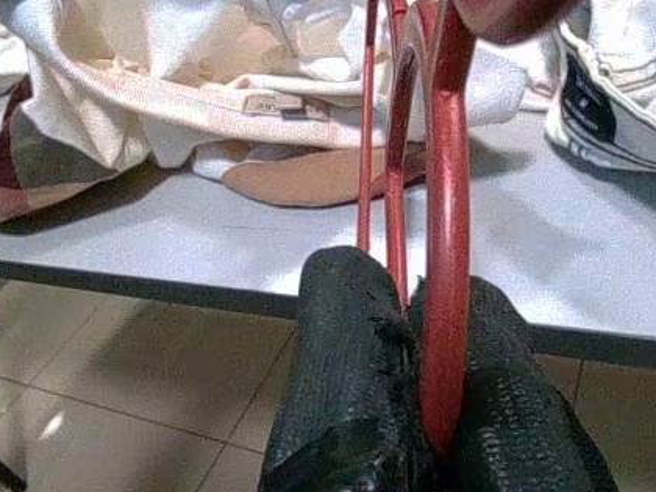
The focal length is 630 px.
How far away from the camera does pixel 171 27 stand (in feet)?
1.025

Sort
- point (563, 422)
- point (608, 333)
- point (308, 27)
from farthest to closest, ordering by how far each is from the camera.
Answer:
1. point (308, 27)
2. point (608, 333)
3. point (563, 422)

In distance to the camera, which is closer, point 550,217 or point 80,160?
point 550,217

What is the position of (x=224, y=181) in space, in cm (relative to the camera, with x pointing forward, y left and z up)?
(33.6, 5.4, 3.3)

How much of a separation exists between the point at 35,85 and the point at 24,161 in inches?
1.83

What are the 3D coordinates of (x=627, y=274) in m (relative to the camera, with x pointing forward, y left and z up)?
(0.216, -0.106, -0.010)

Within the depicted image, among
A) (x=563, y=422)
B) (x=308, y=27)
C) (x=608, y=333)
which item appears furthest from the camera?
(x=308, y=27)

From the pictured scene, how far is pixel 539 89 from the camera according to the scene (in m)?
0.311

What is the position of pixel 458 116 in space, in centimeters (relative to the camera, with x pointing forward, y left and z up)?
(6.4, -1.3, 1.3)

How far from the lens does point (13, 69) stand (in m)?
0.561

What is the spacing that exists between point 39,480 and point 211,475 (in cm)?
35.1

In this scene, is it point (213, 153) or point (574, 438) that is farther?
point (213, 153)

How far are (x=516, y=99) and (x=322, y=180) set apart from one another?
9.9cm

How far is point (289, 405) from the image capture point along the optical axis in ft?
0.205

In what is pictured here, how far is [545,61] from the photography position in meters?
0.312

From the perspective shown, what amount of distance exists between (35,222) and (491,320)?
0.353 meters

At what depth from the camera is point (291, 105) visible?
319mm

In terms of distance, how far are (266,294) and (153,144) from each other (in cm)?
13.5

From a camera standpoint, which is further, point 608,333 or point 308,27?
point 308,27

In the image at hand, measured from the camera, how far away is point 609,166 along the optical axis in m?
0.246

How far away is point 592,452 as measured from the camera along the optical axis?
61 millimetres

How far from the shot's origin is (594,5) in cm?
24.8

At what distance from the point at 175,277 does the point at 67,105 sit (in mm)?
113
